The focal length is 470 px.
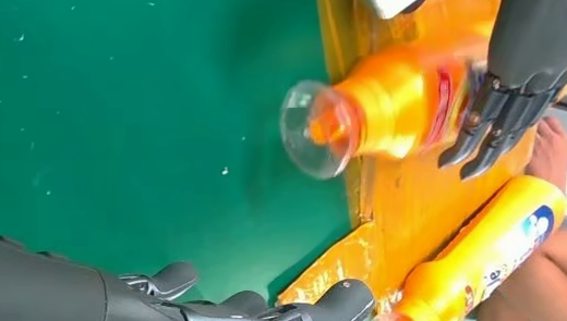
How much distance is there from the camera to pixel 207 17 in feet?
0.84

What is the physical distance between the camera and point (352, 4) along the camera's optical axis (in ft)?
1.05

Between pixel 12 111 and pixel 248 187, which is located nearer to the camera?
pixel 12 111

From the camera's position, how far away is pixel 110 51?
0.23m

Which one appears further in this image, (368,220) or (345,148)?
(368,220)

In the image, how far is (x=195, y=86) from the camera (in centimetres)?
26.7

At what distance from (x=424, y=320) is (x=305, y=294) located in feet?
0.46

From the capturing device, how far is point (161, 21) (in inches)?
9.48

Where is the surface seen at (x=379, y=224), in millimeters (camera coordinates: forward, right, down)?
(441, 89, 60)

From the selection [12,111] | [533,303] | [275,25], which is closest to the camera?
[12,111]

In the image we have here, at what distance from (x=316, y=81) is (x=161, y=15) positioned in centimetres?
12.3

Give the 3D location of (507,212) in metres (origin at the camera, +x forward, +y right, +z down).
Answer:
(0.531, 0.246, 0.058)

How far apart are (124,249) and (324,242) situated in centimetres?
18.5

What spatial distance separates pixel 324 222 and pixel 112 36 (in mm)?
233

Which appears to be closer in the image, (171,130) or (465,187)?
(171,130)

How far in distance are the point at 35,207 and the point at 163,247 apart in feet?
0.28

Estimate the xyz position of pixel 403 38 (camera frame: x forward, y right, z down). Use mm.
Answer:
(362, 89, -91)

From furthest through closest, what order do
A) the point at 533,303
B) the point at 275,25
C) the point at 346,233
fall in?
1. the point at 533,303
2. the point at 346,233
3. the point at 275,25

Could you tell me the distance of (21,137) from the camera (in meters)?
0.22

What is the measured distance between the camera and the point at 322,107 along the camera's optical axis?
0.958 feet

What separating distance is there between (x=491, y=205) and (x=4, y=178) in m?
0.50

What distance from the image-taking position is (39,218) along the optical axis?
234 millimetres

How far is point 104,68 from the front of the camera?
23.0 centimetres
